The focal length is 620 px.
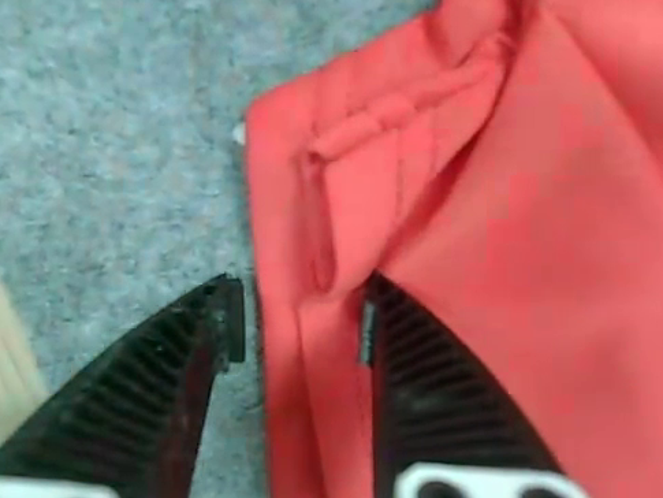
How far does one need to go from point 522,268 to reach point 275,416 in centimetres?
5.7

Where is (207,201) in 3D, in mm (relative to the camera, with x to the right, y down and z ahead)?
(-23, -9, 111)

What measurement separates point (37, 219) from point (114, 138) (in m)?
0.022

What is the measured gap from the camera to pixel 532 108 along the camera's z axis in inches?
4.06

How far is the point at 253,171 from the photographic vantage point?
10.7 cm

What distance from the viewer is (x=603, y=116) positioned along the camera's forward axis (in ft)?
0.341

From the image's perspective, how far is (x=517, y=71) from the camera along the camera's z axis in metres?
0.100

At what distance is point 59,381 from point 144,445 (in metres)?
0.052

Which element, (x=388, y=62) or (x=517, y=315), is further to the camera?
(x=517, y=315)

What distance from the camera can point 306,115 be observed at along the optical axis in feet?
0.339

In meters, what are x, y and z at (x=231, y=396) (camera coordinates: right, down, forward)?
(-0.021, 0.031, 0.134)

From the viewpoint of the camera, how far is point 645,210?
0.112 m

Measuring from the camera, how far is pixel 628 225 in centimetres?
11.3

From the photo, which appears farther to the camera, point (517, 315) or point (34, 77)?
point (517, 315)

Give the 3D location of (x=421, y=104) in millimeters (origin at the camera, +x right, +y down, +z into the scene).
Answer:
(15, -23, 101)

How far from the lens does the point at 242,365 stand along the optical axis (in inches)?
5.08

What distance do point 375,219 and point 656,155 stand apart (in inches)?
1.88

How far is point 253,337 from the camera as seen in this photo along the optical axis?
4.94 inches

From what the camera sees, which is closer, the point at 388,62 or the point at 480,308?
the point at 388,62

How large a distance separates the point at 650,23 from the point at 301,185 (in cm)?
5.9
